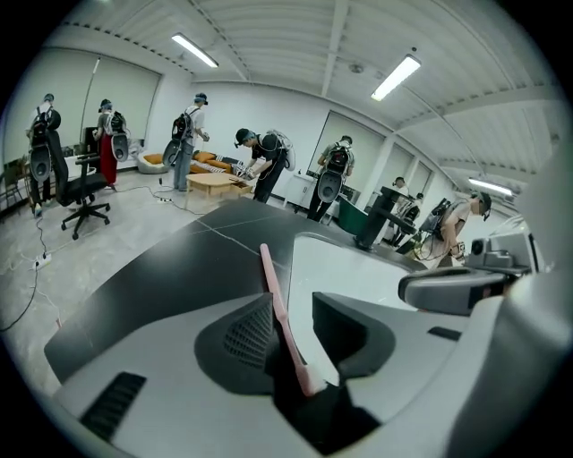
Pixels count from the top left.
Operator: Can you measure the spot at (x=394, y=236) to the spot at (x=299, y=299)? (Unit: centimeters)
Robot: Best guess: 415.9 centimetres.
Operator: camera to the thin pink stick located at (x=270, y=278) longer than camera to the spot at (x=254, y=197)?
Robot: no
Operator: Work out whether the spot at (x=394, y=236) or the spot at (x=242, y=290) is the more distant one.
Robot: The spot at (x=394, y=236) sits farther back.
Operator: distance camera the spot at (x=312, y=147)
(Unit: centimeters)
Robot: Around 298.2 centimetres.
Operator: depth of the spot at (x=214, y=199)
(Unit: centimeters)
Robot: It's roughly 217.6 centimetres from the lens.
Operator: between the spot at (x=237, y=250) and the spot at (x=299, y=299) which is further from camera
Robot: The spot at (x=237, y=250) is farther.
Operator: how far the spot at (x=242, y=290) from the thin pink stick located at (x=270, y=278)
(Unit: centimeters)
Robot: It's about 3.5 centimetres.
